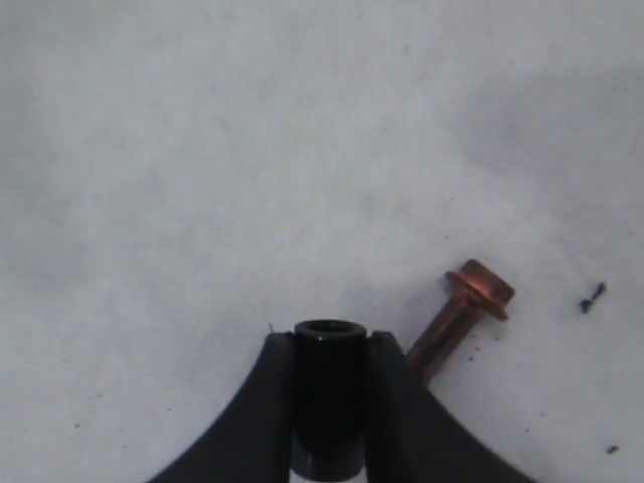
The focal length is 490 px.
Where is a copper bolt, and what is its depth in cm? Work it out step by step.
Pixel: (466, 308)
Edge pixels: (410, 348), (499, 277)
Size in the image = sqrt((499 - 410)^2 + (348 - 277)^2) = 114 px
Actual size ≈ 3.5 cm
Depth = focal length * actual size / size in the image = 490 * 3.5 / 114 = 15.0 cm
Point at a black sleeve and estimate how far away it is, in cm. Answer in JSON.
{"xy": [330, 401], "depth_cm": 10.0}
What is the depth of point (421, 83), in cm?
15.4
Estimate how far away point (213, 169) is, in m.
0.159
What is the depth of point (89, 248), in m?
0.163
